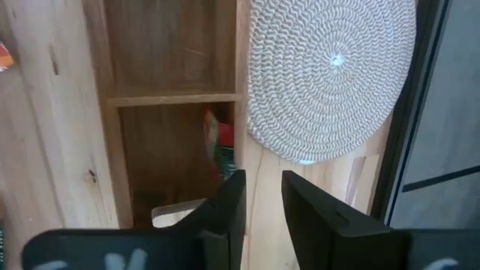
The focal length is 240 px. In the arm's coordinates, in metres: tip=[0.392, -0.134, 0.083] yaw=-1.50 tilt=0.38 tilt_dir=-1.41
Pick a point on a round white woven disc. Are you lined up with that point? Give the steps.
Round white woven disc: pixel (332, 45)
Going straight down, the gripper lands at: (225, 140)
Error right in the image ≈ 0.110 m
Error up in the image ≈ 0.060 m
Image right, in the arm's axes = (cos(yaw), sin(yaw)) = (cos(-1.50), sin(-1.50)) = (0.071, -0.997)
Image up, in the arm's axes = (-sin(yaw), cos(yaw)) = (0.997, 0.071)
Move = error right × image right + error up × image up = 0.110 × (0.071, -0.997) + 0.060 × (0.997, 0.071) = (0.068, -0.105) m
Goal = tip + move = (0.392, -0.134) + (0.068, -0.105) = (0.460, -0.239) m
Length of the move = √(0.068² + (-0.105)²) = 0.125 m
Lined up (within 0.02 m)? 0.125 ≥ 0.02, so no
